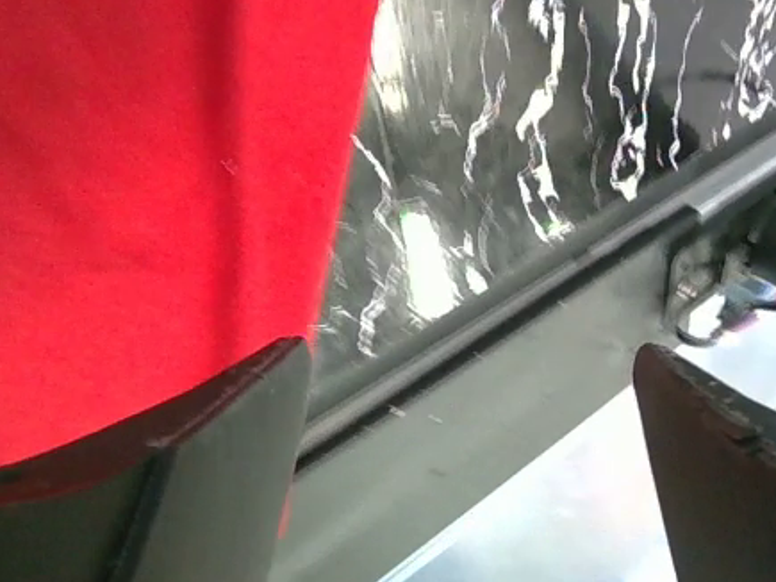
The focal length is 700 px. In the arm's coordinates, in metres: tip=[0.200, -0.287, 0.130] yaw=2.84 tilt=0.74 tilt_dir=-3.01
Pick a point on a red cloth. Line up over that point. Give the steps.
Red cloth: at (143, 9)
Going straight down, the gripper lands at: (247, 174)
Offset right in the image ≈ -0.020 m
Offset up in the image ≈ 0.054 m
Image right, in the arm's axes = (cos(yaw), sin(yaw)) = (cos(2.84), sin(2.84)) = (-0.955, 0.297)
Image up, in the arm's axes = (-sin(yaw), cos(yaw)) = (-0.297, -0.955)
Move = offset right × image right + offset up × image up = -0.020 × (-0.955, 0.297) + 0.054 × (-0.297, -0.955) = (0.003, -0.058) m
Target = tip + move = (0.200, -0.287) + (0.003, -0.058) = (0.203, -0.345) m
Distance to move = √(0.003² + (-0.058)²) = 0.058 m
Lined up to begin with (within 0.02 m)? 0.058 ≥ 0.02, so no
